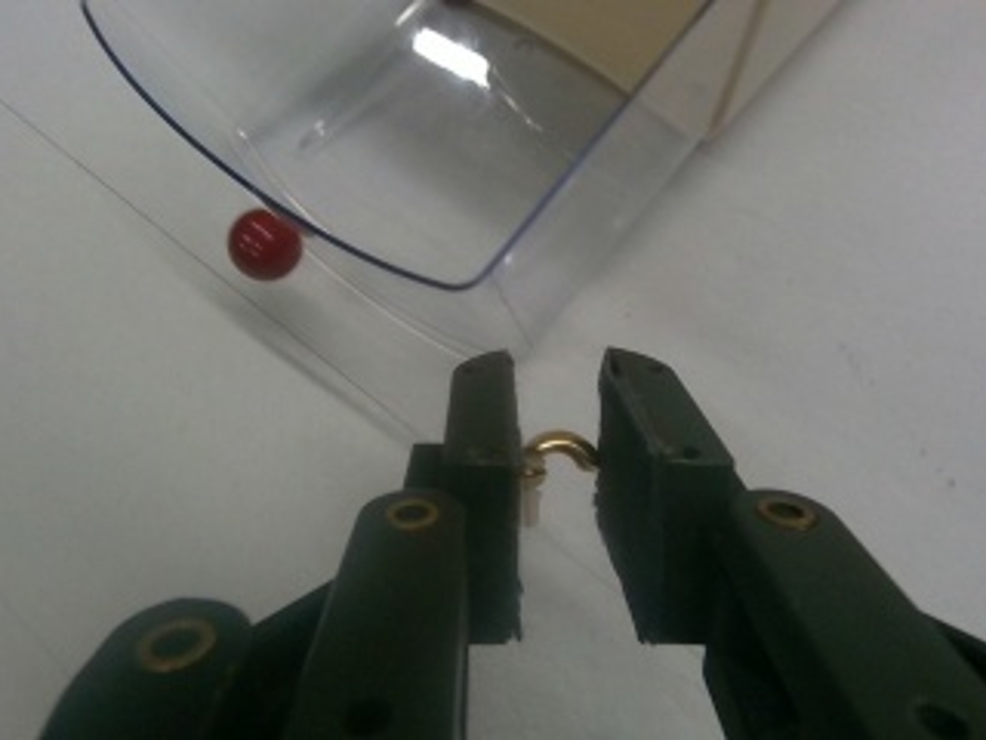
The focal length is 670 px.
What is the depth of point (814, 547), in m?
0.065
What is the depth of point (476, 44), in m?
0.222
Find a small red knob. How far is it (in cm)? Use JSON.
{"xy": [266, 238], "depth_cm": 15.4}
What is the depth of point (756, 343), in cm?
17.6
